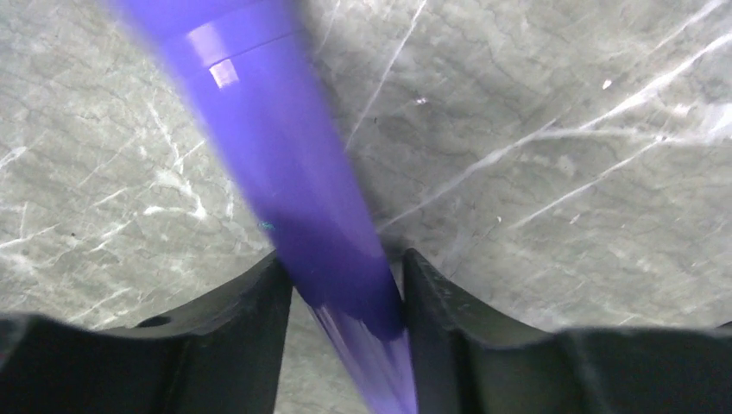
Need to know the nearer one: the spot at x=211, y=325 or the spot at x=184, y=119. Answer in a sentence. Answer: That would be the spot at x=211, y=325.
What is the distance between the spot at x=273, y=213 and the spot at x=211, y=325, measured point to point (m)? Tell me briefly. Answer: Around 0.044 m.
Depth difference? the spot at x=187, y=240 vs. the spot at x=273, y=213. I need it in m. Tell me briefly. Answer: Looks like 0.041 m.
What is the distance between the camera and the spot at x=543, y=201 (m)? Tell me briefly. Answer: Around 0.142 m.
What depth would a depth sensor at the camera report for the spot at x=229, y=195 (m)? Tell me briefly. Answer: 0.142 m from the camera.
Estimate the camera's range to the spot at x=539, y=285. I need it in m. Answer in a sentence. Answer: The depth is 0.158 m.
